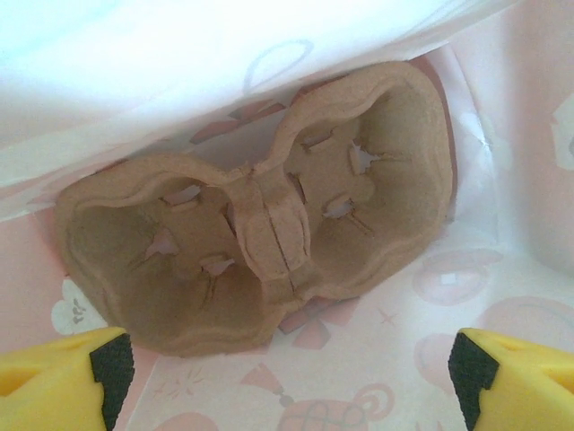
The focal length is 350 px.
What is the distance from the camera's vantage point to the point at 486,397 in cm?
7.8

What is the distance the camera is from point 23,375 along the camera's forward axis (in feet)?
0.228

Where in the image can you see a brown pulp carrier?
(261,243)

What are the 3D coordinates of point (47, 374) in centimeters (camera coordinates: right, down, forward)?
(-4.6, 3.1, 6.6)

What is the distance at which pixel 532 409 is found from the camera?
0.064 meters

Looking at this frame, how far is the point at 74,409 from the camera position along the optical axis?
7.0 centimetres

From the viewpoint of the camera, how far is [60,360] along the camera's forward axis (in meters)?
0.071

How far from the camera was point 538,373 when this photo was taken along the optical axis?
6.7 cm

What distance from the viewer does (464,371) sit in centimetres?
8.7

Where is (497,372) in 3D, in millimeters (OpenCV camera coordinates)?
(44, 34, 74)

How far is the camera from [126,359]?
0.091 metres
